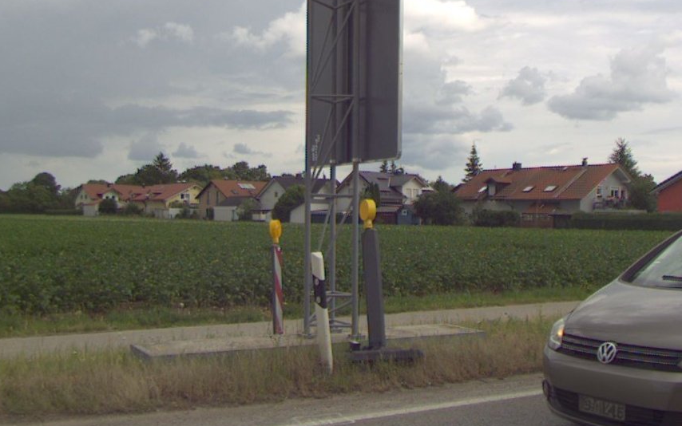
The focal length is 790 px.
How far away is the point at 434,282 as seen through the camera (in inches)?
656

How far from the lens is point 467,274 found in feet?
55.8

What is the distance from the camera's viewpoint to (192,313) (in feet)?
42.1

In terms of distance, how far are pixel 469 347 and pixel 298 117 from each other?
279 cm

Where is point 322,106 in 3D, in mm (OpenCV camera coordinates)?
(-204, -1116, 8489)

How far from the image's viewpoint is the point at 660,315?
543cm

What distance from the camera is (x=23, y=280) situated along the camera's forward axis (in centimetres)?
1245

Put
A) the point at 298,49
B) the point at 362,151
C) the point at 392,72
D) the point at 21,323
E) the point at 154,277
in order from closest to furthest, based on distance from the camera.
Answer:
the point at 392,72 → the point at 362,151 → the point at 298,49 → the point at 21,323 → the point at 154,277

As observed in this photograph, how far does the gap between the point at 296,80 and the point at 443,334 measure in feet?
10.7

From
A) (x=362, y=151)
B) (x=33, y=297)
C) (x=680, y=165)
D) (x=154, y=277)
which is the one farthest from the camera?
(x=680, y=165)

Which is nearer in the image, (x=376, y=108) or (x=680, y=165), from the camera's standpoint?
(x=376, y=108)

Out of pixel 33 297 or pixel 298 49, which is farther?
pixel 33 297

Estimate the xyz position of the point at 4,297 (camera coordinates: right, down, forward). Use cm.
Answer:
(-516, 123, 1200)

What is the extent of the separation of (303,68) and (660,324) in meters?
5.30

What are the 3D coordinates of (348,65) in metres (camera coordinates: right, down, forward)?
(0.07, -1.48, 8.13)

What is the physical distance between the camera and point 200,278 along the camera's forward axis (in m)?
14.9

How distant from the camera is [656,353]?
5.16m

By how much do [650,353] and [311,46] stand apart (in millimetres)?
5184

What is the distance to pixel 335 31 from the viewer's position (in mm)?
8488

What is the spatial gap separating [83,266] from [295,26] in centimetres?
817

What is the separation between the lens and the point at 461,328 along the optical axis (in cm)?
852

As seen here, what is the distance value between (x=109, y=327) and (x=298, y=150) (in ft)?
15.3

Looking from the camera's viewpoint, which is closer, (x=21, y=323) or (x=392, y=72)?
(x=392, y=72)
